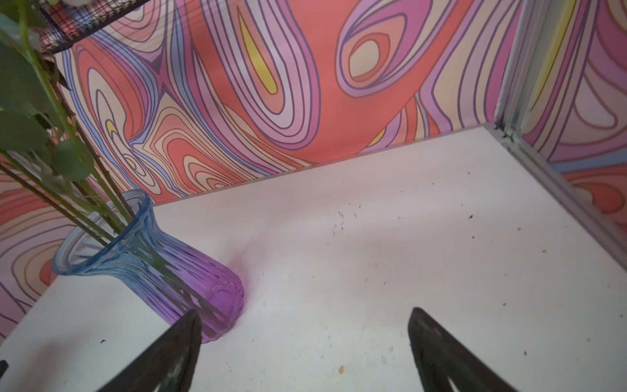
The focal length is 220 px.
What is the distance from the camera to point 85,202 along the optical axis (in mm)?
224

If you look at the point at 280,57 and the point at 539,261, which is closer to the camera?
the point at 539,261

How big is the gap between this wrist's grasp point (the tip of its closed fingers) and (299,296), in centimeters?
26.4

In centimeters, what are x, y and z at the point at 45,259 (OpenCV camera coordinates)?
(-75.4, 17.8, 64.5)

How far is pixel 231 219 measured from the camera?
52.1cm

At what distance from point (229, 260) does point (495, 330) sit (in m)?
0.409

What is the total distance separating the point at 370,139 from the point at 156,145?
0.565m

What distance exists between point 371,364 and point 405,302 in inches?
3.19

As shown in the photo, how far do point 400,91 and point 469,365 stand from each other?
1.597ft

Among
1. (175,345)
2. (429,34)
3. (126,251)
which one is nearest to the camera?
(175,345)

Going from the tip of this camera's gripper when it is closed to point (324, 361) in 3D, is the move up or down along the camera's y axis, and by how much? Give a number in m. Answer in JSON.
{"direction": "down", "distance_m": 0.144}

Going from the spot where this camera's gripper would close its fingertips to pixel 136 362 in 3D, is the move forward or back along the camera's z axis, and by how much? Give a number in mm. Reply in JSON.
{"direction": "back", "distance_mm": 27}

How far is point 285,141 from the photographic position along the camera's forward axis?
55.1 cm

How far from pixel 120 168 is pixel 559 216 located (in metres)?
0.964

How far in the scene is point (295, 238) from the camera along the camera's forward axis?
41.8cm

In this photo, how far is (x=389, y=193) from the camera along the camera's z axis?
0.412 meters

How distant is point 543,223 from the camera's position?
0.292 m

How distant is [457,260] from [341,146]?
1.101ft

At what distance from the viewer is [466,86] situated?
433 millimetres

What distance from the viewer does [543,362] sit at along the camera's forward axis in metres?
0.214

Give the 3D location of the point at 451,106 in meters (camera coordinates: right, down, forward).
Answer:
(0.317, -0.175, 0.460)

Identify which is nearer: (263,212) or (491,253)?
(491,253)

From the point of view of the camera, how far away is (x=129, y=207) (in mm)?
244

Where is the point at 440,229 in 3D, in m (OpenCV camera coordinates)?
(0.214, 0.048, 0.333)

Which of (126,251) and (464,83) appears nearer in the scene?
(126,251)

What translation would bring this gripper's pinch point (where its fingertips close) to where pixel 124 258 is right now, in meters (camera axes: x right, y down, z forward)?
(-0.172, 0.008, 0.122)

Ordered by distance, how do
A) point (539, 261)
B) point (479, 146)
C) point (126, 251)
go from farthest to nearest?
point (479, 146) → point (539, 261) → point (126, 251)
